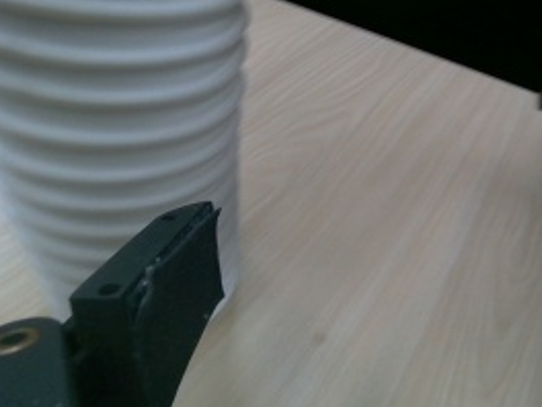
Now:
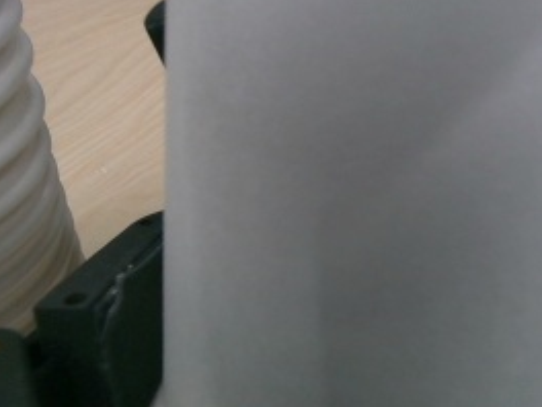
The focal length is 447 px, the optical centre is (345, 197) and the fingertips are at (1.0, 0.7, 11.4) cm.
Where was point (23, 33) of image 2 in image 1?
[247, 40]
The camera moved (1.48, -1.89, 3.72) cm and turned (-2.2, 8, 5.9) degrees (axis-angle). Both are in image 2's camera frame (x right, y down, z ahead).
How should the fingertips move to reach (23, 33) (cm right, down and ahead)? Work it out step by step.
In image 1: (247, 40)
Lens distortion: small
Corrected for the turn = (247, 40) rotated by (2.2, -8, -5.9) degrees = (159, 28)
Parallax in x = 159 - 23 = 136 px
Pixels from centre = 159 - 345 = -186 px
Depth = (focal length * move right - pixels from centre * move ahead) / parallax = (447 * 1.48 - (-186) * 3.72) / 136 = (661.56 - (-691.92)) / 136 = 1353.48 / 136 = 10.0 cm
Right of the camera = (x - centre x) * depth / focal length = (23 - 345) * 10.0 / 447 = -7.2 cm
Down from the camera = (y - centre y) * depth / focal length = (33 - 197) * 10.0 / 447 = -3.7 cm
Offset = (right, down, depth) - fingertips = (-7.2, -3.7, 10.0) - (1.0, 0.7, 11.4) = (-8.2, -4.4, -1.4) cm
Between the fingers? no
